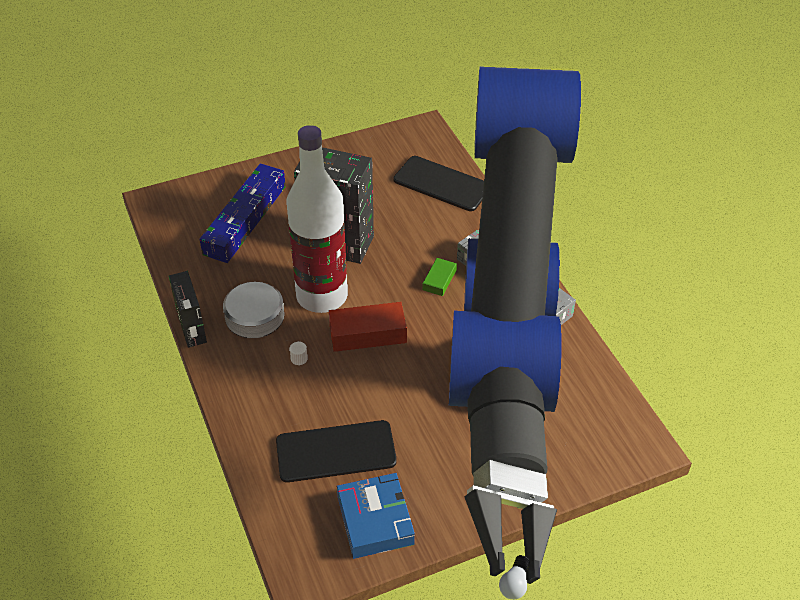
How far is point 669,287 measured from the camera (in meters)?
2.82

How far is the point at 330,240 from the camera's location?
1435 millimetres

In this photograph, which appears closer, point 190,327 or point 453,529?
point 453,529

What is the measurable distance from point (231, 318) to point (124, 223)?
1.60m

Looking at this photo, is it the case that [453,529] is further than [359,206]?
No

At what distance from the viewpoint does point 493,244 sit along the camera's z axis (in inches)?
43.96

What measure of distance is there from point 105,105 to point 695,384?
6.517 ft

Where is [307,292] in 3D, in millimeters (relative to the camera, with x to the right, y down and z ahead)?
(-132, -11, 1509)

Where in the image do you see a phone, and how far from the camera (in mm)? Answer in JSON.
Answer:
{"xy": [441, 183], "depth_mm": 1712}

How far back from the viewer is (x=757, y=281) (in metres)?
2.83

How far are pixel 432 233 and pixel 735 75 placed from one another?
217.6cm

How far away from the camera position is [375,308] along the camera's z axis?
149.6 centimetres

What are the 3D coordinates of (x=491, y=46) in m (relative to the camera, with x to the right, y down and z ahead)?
(0.307, -0.851, 3.555)

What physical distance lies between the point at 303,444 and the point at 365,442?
8.0cm

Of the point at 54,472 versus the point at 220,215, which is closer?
the point at 220,215

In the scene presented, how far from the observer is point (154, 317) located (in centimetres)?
274.2

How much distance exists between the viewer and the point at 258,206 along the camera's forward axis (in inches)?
64.66

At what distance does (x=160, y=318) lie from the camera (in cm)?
274.0
